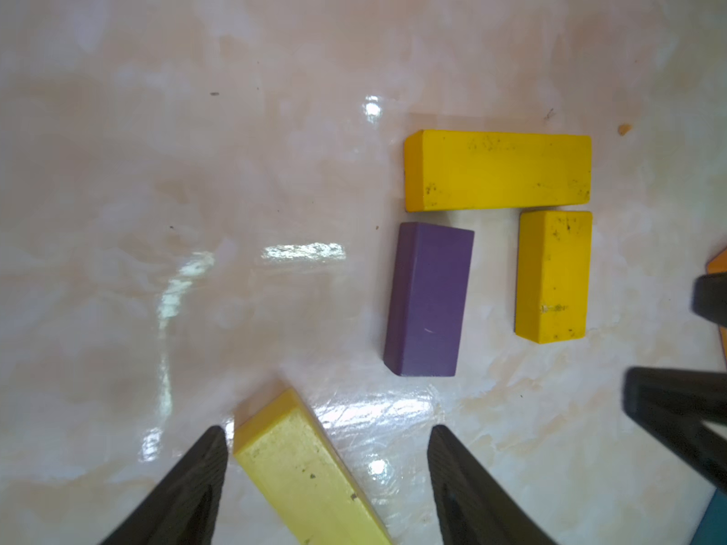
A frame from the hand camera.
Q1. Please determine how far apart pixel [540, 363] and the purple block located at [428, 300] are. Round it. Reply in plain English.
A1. Best guess: 9 cm.

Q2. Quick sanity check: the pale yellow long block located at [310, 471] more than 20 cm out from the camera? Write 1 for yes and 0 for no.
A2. 0

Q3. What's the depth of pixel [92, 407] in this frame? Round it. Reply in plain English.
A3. Roughly 10 cm.

